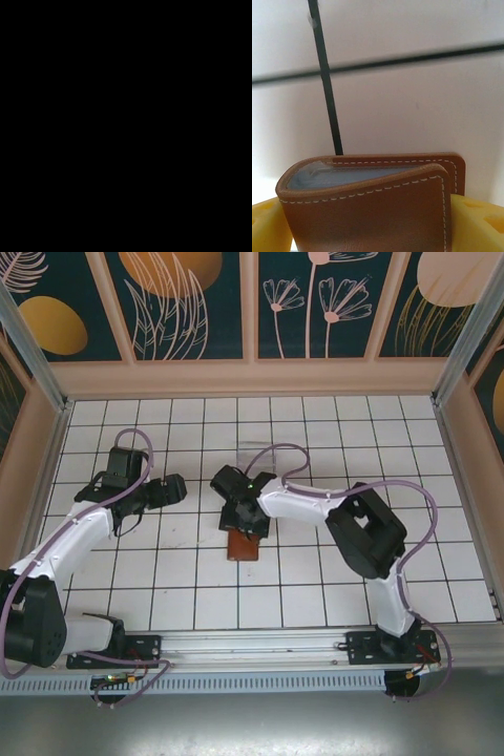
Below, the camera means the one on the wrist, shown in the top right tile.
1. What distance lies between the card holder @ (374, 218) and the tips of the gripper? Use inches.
About 0.6 in.
